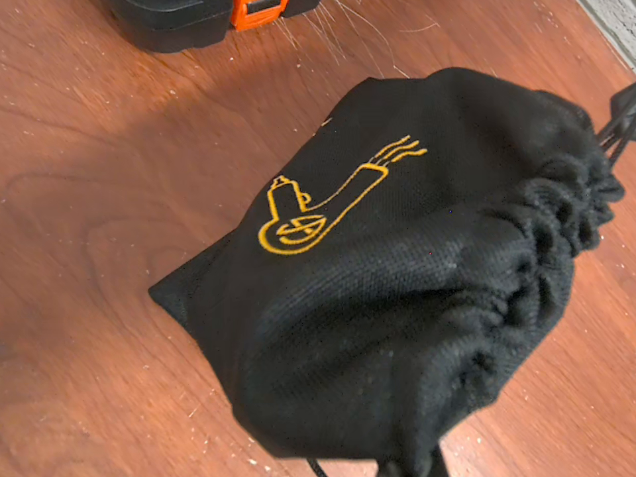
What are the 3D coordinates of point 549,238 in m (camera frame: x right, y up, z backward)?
(0.056, 0.000, -0.100)

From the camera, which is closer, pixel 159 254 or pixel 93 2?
pixel 159 254

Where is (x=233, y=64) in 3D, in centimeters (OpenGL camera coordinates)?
(-5.2, 10.6, -30.1)

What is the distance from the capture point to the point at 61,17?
28.4 centimetres

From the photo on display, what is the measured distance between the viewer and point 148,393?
0.24 m

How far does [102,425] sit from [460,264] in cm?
20.3

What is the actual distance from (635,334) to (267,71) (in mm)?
342

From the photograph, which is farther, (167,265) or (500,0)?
(500,0)

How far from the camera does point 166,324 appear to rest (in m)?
0.25

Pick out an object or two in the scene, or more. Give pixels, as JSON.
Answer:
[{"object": "black bag", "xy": [393, 283]}]

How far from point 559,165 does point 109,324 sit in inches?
8.73

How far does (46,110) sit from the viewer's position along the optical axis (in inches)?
10.59

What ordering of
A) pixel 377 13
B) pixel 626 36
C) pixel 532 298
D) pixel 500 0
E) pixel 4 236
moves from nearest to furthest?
pixel 532 298 < pixel 4 236 < pixel 377 13 < pixel 500 0 < pixel 626 36

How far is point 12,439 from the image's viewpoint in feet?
0.76

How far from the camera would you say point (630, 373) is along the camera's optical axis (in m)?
0.31

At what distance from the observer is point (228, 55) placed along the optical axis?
0.991ft

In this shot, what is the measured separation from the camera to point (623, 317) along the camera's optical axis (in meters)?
0.33

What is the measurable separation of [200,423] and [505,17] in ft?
1.28
